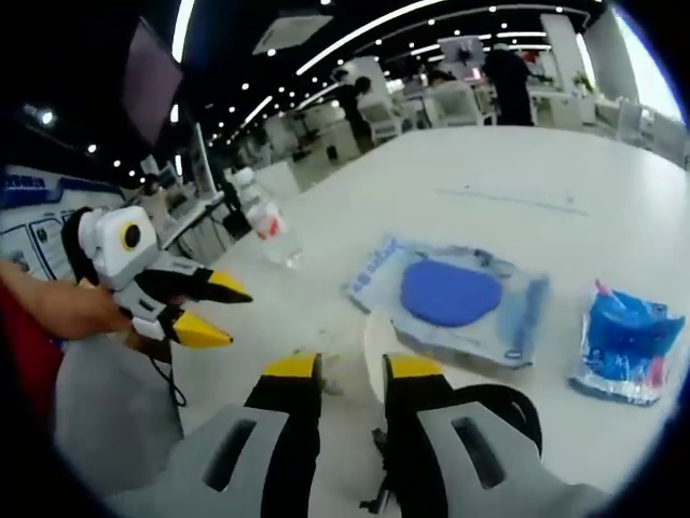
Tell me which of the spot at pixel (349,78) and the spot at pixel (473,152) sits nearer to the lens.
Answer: The spot at pixel (473,152).
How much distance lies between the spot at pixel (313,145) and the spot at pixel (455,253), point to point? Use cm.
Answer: 510.4 centimetres.
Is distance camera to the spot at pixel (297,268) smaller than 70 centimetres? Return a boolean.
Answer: True
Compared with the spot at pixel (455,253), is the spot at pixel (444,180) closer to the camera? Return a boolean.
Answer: False
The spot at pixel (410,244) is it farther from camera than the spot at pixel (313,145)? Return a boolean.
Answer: False
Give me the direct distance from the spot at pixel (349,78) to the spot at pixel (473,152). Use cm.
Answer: 318.3 centimetres.
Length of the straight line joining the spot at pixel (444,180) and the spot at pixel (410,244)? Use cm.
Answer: 22.6 centimetres.
